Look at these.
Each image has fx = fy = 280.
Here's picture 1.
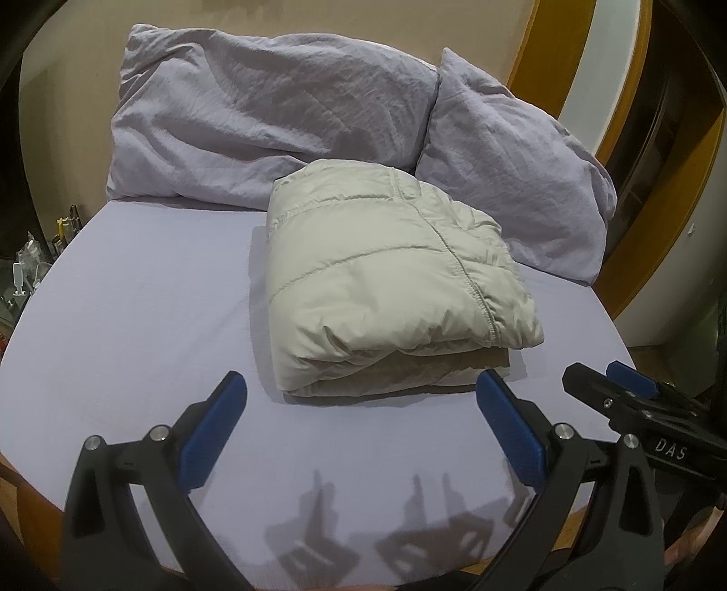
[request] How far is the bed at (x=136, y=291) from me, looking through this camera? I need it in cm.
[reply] 27.2 cm
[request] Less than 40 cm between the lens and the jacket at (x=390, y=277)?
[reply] yes
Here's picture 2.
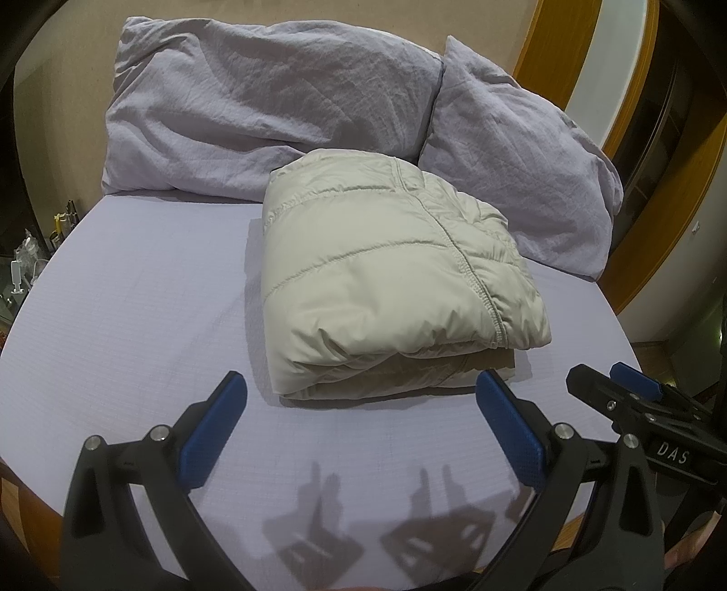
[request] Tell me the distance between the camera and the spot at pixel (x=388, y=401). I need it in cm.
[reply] 25.4 cm
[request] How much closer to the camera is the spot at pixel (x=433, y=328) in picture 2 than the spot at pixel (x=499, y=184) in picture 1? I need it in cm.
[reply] 25.2 cm
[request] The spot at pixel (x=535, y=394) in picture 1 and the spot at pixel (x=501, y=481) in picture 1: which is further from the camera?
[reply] the spot at pixel (x=535, y=394) in picture 1
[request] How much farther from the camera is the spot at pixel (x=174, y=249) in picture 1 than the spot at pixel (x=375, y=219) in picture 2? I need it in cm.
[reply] 9.7 cm
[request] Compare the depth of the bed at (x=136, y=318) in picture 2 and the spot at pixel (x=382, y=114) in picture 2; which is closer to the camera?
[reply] the bed at (x=136, y=318) in picture 2
